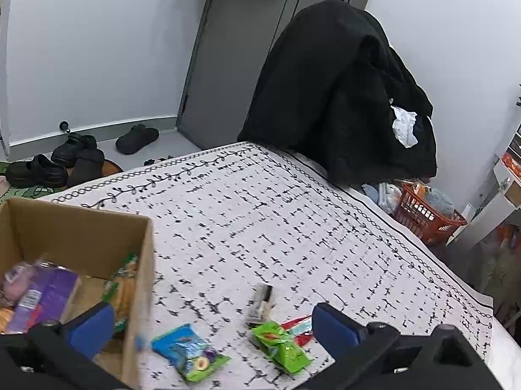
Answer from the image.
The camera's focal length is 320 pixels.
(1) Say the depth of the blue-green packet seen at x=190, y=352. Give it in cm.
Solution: 26.5 centimeters
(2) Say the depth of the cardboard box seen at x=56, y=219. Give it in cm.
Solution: 26.5 centimeters
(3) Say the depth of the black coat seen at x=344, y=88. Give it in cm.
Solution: 49.8 centimeters
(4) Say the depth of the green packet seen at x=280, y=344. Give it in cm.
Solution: 28.1 centimeters
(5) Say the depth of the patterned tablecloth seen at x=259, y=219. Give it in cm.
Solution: 44.8 centimeters
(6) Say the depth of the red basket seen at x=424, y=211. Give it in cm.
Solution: 51.1 centimeters
